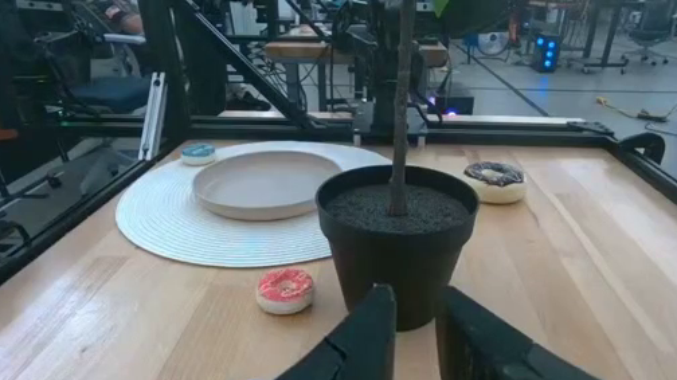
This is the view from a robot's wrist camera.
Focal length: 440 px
Query: How much does the wrist need to advance for the fingertips to be even with the plant pot at (398, 242)? No need to be exact. Reply in plain English.
Result: Approx. 7 inches.
